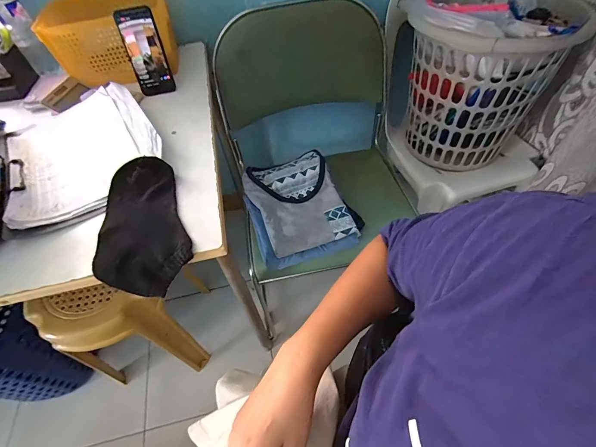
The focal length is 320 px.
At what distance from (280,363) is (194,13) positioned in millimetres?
878

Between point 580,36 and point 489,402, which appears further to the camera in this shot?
point 580,36

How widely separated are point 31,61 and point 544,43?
1.130 meters

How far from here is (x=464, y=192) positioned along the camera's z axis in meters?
0.857

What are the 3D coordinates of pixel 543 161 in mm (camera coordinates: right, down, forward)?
(692, -175, 894)

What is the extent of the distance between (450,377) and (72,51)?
885 mm

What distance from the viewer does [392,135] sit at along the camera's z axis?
1009 millimetres

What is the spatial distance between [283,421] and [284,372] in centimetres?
4.0

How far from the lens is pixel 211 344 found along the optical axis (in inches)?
47.55

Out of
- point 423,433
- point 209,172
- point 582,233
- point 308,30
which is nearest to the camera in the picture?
point 582,233

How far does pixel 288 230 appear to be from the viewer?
0.713 m

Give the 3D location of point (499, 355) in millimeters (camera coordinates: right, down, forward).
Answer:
(120, 78, 188)

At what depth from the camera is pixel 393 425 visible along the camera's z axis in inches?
9.09

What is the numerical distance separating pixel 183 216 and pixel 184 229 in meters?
0.027

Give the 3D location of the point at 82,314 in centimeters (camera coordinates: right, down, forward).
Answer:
(-47.9, 20.2, 70.3)

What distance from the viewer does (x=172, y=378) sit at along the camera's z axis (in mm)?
1015

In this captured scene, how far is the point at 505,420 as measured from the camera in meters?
0.176

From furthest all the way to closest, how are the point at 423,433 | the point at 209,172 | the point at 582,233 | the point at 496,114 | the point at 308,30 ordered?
the point at 308,30 > the point at 496,114 > the point at 209,172 > the point at 423,433 > the point at 582,233

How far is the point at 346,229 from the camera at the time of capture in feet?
2.313

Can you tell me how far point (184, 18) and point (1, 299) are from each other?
0.747 m

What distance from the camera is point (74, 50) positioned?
679 millimetres

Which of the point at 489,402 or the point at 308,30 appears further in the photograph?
the point at 308,30

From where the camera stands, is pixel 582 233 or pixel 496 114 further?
pixel 496 114
